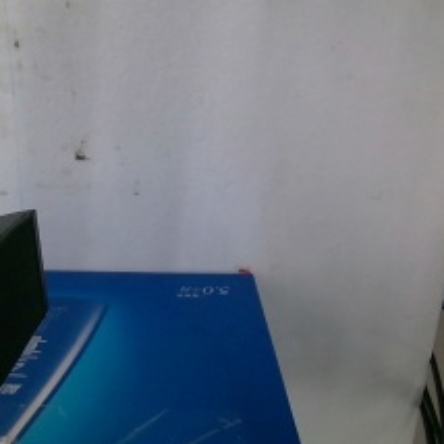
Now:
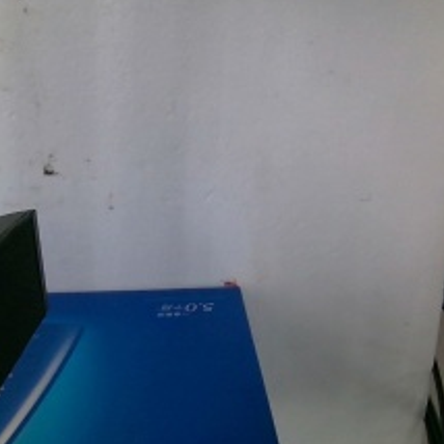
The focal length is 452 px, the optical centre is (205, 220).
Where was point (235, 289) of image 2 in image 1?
[249, 276]
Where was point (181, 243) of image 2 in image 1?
[201, 230]
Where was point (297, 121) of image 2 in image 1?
[317, 120]
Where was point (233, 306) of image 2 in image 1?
[247, 291]
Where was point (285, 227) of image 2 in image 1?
[299, 219]
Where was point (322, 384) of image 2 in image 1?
[325, 368]
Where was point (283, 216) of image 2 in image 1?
[298, 209]
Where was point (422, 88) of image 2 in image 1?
[436, 93]
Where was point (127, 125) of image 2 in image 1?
[156, 116]
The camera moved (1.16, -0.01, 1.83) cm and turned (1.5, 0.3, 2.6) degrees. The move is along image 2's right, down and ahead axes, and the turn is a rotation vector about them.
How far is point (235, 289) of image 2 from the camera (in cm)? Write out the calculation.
Match in image 1: (249, 276)
Lens distortion: small
Without the rotation = (249, 276) rotated by (-1.5, -0.3, -2.6) degrees = (250, 286)
Disparity in x = 250 - 235 = 15 px
Pixels from centre = 250 - 205 = 45 px
Depth = (focal length · move right - pixels from centre · move ahead) / disparity = (452 · 1.16 - 45 · 1.83) / 15 = (524.32 - 82.35) / 15 = 441.97 / 15 = 29.5 cm
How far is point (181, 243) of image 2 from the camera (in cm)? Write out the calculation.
Match in image 1: (201, 230)
Lens distortion: small
Without the rotation = (201, 230) rotated by (-1.5, -0.3, -2.6) degrees = (199, 242)
Disparity in x = 199 - 181 = 18 px
Pixels from centre = 199 - 205 = -6 px
Depth = (focal length · move right - pixels from centre · move ahead) / disparity = (452 · 1.16 - (-6) · 1.83) / 18 = (524.32 - (-10.98)) / 18 = 535.3 / 18 = 29.7 cm
